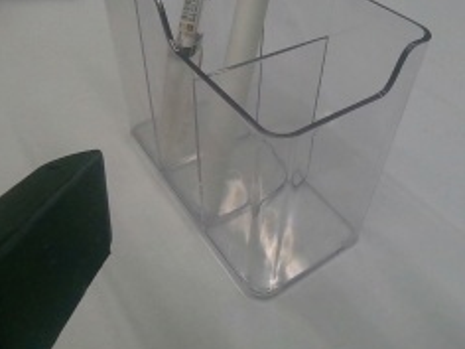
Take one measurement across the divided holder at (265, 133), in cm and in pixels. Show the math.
Physical span: about 12.6 cm
Edges: (116, 49), (377, 181)
Apparent span = sqrt((377 - 116)^2 + (181 - 49)^2) = 292 px
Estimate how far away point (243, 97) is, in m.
0.15
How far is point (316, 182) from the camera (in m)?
0.13
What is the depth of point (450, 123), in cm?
26.2
